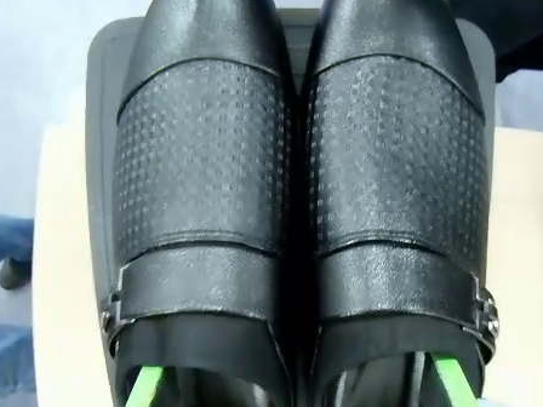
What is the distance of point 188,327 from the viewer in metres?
0.11

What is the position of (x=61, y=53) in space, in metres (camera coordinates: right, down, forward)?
(-0.708, -0.509, 1.307)

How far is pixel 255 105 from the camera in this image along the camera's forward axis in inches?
5.10

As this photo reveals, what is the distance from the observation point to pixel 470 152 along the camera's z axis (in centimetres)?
12.6

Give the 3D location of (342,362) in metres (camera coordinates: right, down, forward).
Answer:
(0.018, 0.041, 0.107)

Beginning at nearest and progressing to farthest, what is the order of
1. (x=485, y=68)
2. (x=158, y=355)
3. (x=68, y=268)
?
(x=158, y=355) → (x=485, y=68) → (x=68, y=268)

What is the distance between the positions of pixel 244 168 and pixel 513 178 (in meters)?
0.27

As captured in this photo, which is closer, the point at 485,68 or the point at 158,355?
the point at 158,355

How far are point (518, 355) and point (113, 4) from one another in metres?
1.49

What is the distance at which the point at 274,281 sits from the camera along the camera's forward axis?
0.389 ft

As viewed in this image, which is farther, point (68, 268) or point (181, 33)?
point (68, 268)

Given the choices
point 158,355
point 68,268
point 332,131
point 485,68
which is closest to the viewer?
point 158,355

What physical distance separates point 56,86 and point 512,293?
55.43 inches

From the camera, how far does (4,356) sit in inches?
28.26

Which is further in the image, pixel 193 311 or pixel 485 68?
pixel 485 68

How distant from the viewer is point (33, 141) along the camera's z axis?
1270 millimetres

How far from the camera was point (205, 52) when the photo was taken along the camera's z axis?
0.430 feet

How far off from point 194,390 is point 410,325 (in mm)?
71

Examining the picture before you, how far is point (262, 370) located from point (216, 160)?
0.193 ft

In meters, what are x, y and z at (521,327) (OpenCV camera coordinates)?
(0.195, 0.095, 0.295)

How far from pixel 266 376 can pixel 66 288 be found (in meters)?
0.29

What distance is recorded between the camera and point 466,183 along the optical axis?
12.3 cm

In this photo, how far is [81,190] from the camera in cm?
34.7
